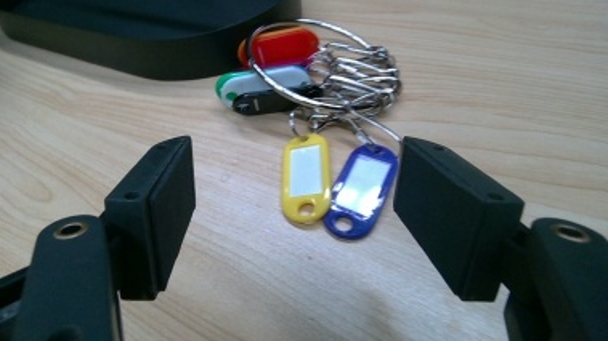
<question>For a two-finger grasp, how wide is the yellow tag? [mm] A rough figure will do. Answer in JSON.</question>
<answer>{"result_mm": 20}</answer>
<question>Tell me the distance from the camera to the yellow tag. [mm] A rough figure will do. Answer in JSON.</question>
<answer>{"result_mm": 152}</answer>
